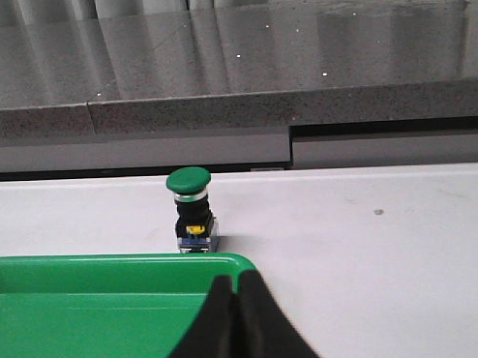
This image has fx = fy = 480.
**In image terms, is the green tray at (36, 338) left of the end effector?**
yes

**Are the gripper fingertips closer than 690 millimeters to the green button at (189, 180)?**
yes

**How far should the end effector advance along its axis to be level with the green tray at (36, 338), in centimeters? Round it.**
That'd be 20 centimeters.

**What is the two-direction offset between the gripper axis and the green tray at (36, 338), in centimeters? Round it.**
You'd move 15 centimeters to the left and 17 centimeters down.

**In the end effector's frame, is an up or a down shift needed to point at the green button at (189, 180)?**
Shift down.

